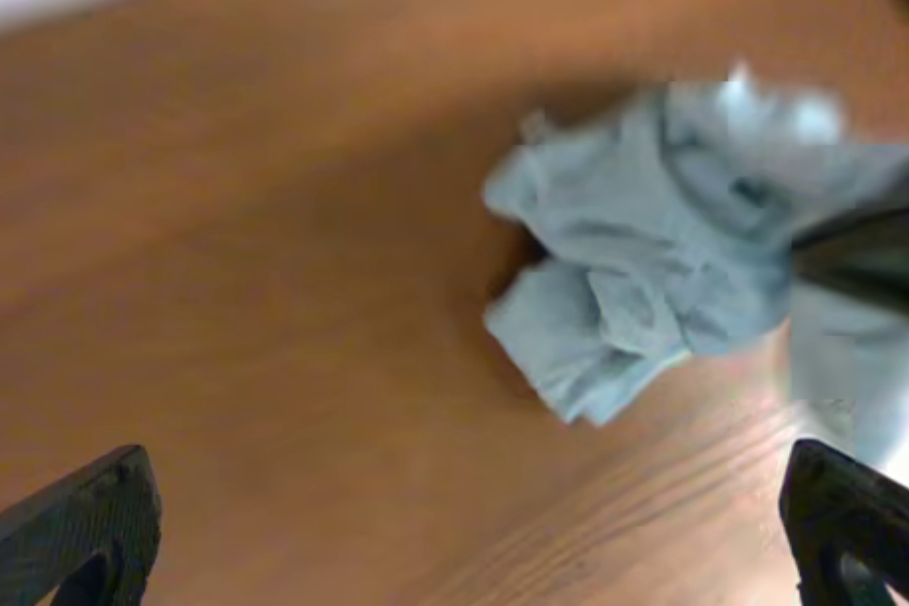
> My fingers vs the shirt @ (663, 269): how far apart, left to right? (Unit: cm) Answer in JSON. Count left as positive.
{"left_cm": -9.8}
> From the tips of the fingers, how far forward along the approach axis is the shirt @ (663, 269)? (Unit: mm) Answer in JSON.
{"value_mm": 228}
